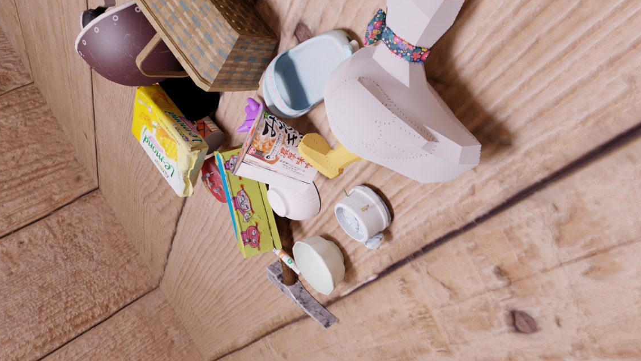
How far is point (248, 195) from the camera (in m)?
1.026
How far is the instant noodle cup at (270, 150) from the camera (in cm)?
87.0
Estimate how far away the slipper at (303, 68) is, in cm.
78.4
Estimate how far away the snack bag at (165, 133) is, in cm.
115.6
